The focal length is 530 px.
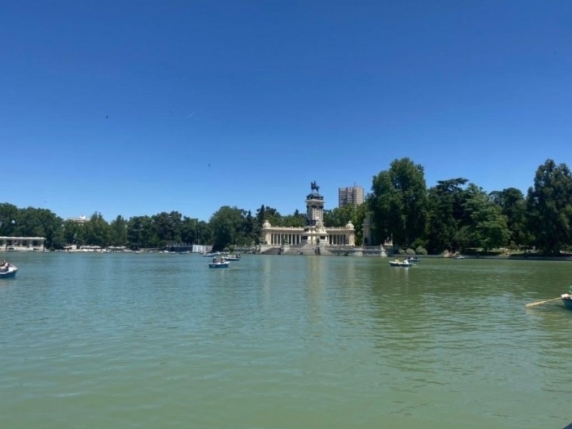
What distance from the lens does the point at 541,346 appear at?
40.7ft

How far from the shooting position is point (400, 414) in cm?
781

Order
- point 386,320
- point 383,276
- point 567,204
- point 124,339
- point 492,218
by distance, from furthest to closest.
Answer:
1. point 492,218
2. point 567,204
3. point 383,276
4. point 386,320
5. point 124,339

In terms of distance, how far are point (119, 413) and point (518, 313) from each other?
14.5 meters

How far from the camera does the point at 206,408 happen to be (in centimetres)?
818

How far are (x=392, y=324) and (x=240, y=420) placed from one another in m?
8.84

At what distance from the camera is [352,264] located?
58673 millimetres

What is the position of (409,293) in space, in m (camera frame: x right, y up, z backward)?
(5.84, -3.76, -25.01)

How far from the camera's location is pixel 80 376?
1005cm

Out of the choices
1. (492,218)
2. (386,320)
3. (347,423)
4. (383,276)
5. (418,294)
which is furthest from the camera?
(492,218)

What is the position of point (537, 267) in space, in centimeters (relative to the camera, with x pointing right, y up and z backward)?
(2383, -500, -4991)

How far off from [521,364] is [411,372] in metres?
2.48

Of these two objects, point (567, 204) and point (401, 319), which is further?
point (567, 204)

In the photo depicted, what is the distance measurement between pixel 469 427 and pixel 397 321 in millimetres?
8791

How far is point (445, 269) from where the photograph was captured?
46.4 m

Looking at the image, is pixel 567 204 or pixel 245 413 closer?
pixel 245 413

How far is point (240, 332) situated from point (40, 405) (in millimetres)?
6618

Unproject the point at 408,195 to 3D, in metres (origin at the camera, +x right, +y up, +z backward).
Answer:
(18.53, 2.84, -79.73)

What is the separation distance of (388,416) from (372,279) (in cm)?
2732

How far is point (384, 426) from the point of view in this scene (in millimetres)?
7366

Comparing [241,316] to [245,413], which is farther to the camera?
[241,316]

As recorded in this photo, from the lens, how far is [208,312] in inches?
742

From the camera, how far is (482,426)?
7.33 m
